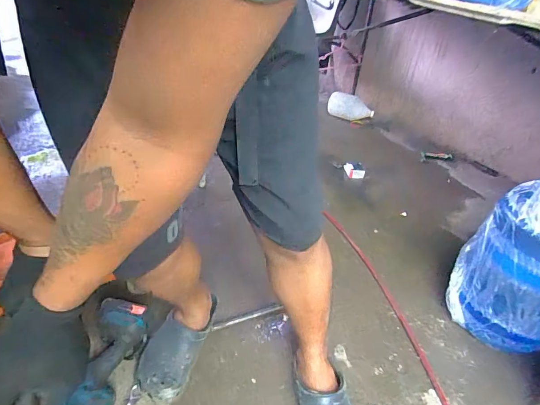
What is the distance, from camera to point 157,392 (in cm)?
68.0

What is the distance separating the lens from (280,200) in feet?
1.486

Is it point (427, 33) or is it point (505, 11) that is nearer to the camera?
point (505, 11)

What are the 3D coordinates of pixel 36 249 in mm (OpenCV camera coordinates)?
(-266, 54, 423)

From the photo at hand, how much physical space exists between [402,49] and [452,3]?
2.960 feet

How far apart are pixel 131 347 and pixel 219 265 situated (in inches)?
13.00

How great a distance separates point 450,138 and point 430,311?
1101 mm

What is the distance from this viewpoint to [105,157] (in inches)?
10.69

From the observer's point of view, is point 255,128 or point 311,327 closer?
point 255,128

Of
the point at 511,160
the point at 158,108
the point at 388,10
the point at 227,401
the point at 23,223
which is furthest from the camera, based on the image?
the point at 388,10

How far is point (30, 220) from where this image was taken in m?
0.387

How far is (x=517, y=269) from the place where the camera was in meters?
0.742

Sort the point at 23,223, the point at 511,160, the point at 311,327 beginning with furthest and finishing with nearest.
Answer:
1. the point at 511,160
2. the point at 311,327
3. the point at 23,223

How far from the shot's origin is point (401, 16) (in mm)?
1666

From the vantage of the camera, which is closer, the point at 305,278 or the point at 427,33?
the point at 305,278

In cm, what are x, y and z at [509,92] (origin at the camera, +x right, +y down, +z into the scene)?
(105.6, -48.5, 149.2)

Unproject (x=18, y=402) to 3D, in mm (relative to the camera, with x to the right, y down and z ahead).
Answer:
(-228, 183, 337)

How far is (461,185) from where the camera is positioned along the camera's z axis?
1.600 m

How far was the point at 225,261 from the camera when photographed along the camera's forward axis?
1042 mm

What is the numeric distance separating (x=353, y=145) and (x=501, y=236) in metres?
1.268

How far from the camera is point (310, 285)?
56.1 centimetres

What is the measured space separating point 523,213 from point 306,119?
597mm
